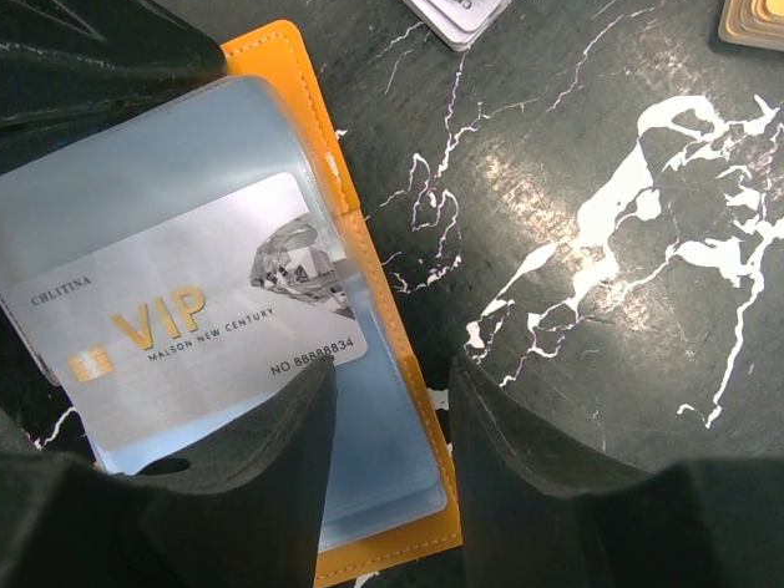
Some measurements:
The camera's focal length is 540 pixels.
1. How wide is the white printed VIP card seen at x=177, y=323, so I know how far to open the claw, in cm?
Approx. 5.4 cm.
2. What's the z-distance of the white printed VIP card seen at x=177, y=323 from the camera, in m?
Approx. 0.148 m.
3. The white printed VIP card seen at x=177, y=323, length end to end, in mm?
Approx. 85 mm.
